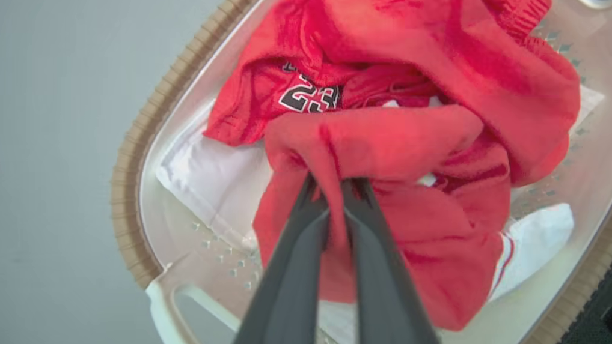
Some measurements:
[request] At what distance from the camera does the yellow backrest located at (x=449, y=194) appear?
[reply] I can't spot any yellow backrest.
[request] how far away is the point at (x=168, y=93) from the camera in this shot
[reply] I'd say 148 mm.
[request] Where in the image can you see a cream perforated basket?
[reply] (x=122, y=181)
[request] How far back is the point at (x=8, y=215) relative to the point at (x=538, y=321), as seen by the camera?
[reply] Around 169 mm deeper.
